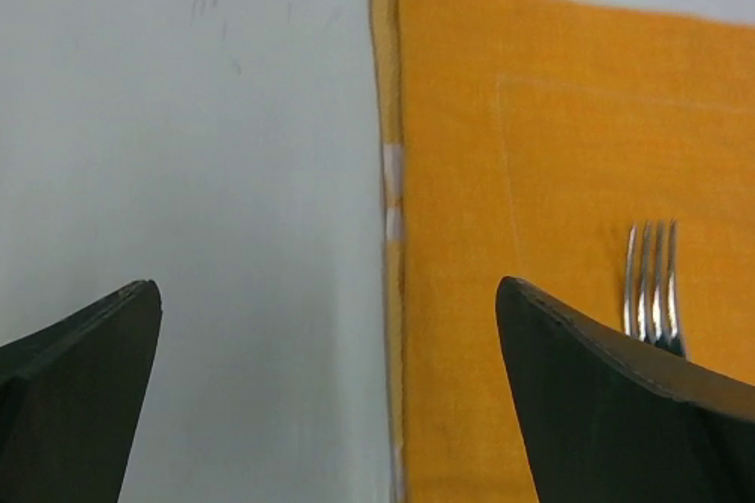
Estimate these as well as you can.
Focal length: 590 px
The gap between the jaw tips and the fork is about 15.1 cm.
